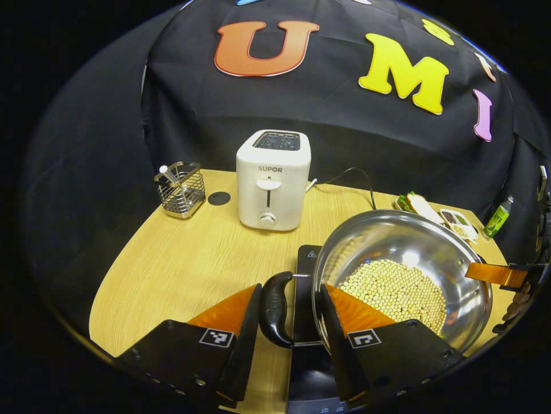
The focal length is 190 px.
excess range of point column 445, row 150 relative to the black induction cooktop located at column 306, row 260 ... 191mm
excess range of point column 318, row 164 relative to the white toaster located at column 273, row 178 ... 272mm
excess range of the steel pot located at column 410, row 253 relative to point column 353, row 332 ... 143mm
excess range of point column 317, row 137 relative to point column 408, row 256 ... 274mm
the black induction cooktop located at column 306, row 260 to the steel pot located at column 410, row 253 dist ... 157mm
